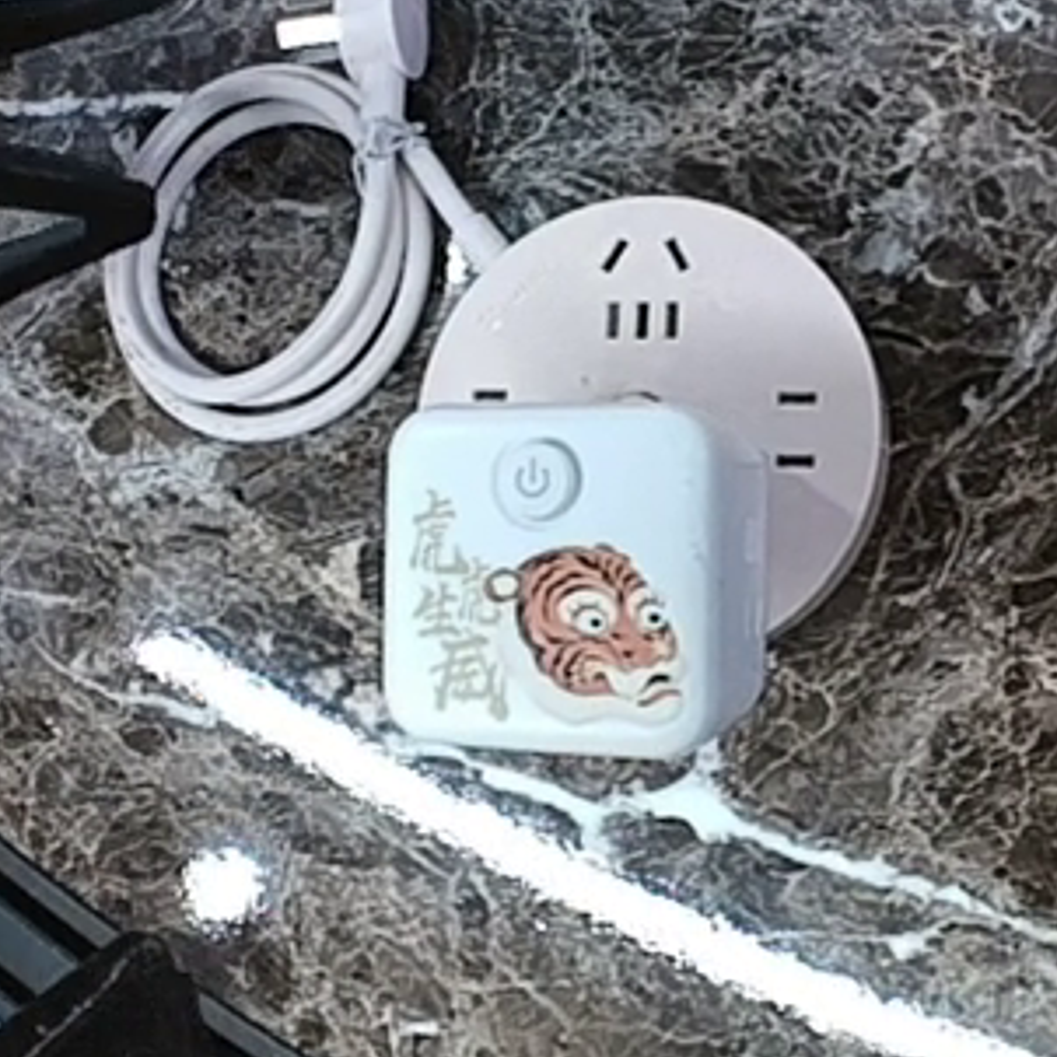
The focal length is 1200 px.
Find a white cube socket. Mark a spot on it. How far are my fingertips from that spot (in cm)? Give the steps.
Where the fingertips would meet: pixel (706, 1025), depth: about 9.4 cm
White cube socket: pixel (575, 551), depth: about 18.7 cm
Ahead = object depth - fingertip depth = 18.7 - 9.4 = 9.3 cm
Right of the fingertips: about -2.0 cm
Down from the fingertips: about -3.1 cm
Distance = sqrt(ahead^2 + right^2 + down^2) = sqrt(9.3^2 + (-2.0)^2 + (-3.1)^2) = 10.0 cm
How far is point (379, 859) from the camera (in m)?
0.277
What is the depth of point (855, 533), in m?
0.238
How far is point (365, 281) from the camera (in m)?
0.281
